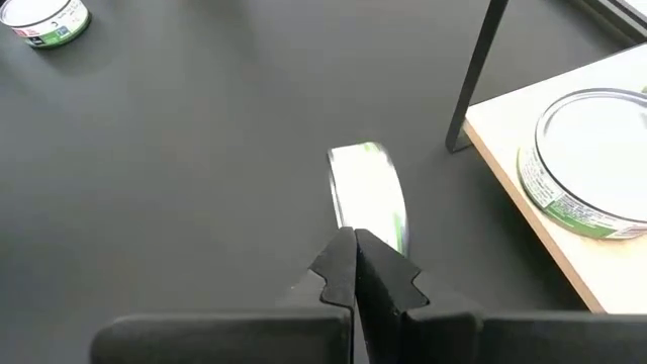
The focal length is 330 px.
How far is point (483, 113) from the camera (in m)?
0.237
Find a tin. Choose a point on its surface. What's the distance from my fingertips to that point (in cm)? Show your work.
Where the fingertips would meet: at (356, 239), depth: about 10.9 cm
Tin: at (582, 158), depth: about 17.8 cm
Forward = object depth - fingertip depth = 17.8 - 10.9 = 6.9 cm
Right of the fingertips: about 13.1 cm
Down from the fingertips: about -3.2 cm
Distance = sqrt(forward^2 + right^2 + down^2) = sqrt(6.9^2 + 13.1^2 + (-3.2)^2) = 15.1 cm
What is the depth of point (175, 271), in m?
0.251
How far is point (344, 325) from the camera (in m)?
0.035
